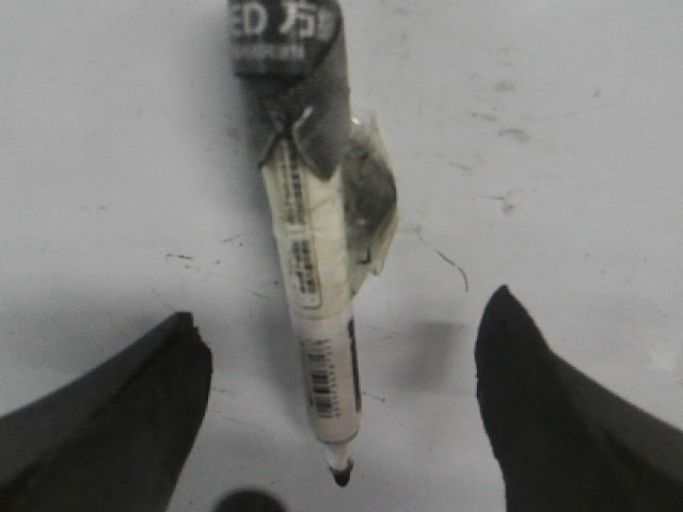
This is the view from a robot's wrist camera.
**When you look at this picture and think about how far things are from the camera, which would you say is nearer, the marker at (315,309) or the spot at (594,332)?
[A] the spot at (594,332) [B] the marker at (315,309)**
B

**When you look at this picture and think about how far things are from the camera, which would you say is nearer, the spot at (403,118) or the spot at (427,494)?
[A] the spot at (427,494) [B] the spot at (403,118)**
B

**When you look at this picture and think about how far things are from the camera, which would you say is nearer, the spot at (307,124) or the spot at (11,110)?
[A] the spot at (307,124) [B] the spot at (11,110)**
A

**Along the viewing direction, how far away is the spot at (475,314)?
[A] 24.8 cm [B] 14.2 cm**
B

